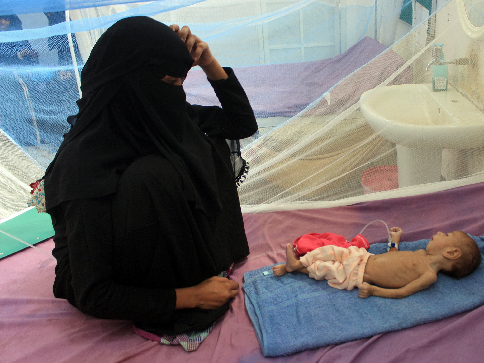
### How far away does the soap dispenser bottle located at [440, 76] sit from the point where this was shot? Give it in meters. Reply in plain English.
The soap dispenser bottle located at [440, 76] is at a depth of 1.784 m.

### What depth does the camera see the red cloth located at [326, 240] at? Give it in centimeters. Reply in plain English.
From where the picture was taken, the red cloth located at [326, 240] is about 143.0 cm away.

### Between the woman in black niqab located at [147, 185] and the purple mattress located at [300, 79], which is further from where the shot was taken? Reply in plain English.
Between the purple mattress located at [300, 79] and the woman in black niqab located at [147, 185], the object deeper in the scene is the purple mattress.

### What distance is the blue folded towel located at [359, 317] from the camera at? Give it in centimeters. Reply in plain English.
In this image, the depth of the blue folded towel located at [359, 317] is roughly 119.8 cm.

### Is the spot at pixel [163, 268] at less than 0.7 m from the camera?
No

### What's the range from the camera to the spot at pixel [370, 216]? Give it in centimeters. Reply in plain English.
The estimated depth of the spot at pixel [370, 216] from the camera is 163.5 cm.

